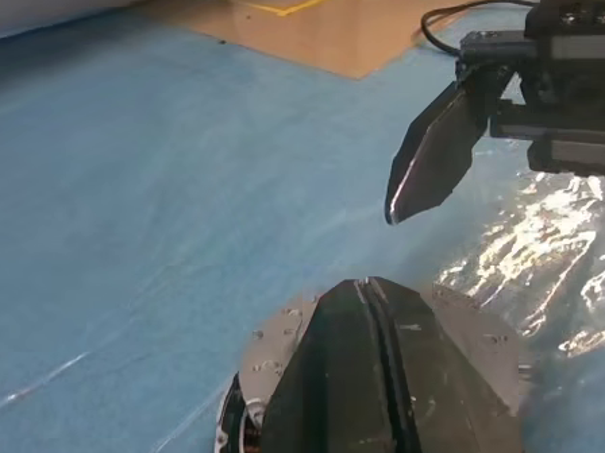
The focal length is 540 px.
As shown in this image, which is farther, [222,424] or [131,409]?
[131,409]

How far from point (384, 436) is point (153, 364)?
7.14 inches

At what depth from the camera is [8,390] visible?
0.211 m

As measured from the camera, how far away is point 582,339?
0.786 feet

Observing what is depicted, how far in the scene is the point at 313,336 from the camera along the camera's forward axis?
0.079 meters

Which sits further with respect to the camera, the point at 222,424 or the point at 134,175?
the point at 134,175

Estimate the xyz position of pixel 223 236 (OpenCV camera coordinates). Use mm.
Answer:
(-44, 6, 295)

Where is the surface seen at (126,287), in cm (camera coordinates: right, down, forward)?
(-8.7, 3.1, 26.0)

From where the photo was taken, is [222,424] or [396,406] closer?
[396,406]

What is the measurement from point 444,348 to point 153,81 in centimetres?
43.9

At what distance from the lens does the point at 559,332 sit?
0.242m

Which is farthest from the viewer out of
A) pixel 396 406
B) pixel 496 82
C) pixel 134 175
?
pixel 134 175

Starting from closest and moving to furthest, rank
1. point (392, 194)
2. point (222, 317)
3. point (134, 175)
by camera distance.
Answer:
point (392, 194)
point (222, 317)
point (134, 175)

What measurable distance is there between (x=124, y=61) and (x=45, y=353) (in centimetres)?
34.8

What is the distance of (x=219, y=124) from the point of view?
1.321 feet

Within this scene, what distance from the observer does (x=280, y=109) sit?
42.4 cm

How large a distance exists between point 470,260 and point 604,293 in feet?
0.218

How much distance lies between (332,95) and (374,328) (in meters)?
0.390

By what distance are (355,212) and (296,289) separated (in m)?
0.075

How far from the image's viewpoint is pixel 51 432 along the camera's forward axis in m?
0.194

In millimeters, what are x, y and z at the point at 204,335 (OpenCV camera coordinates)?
(-44, 49, 237)

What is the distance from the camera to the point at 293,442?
60mm

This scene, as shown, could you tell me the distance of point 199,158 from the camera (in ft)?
1.188
